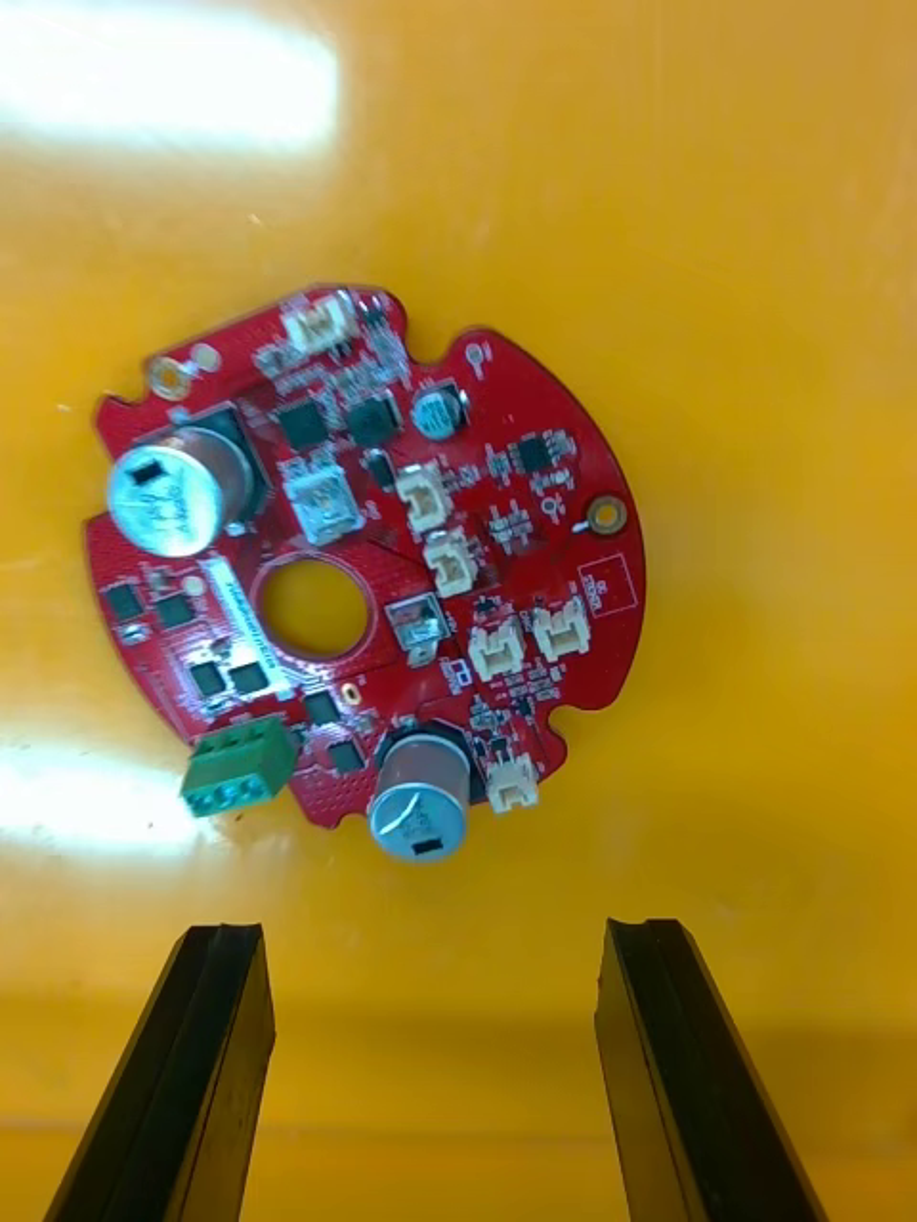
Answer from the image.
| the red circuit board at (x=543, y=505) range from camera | 0.115m |
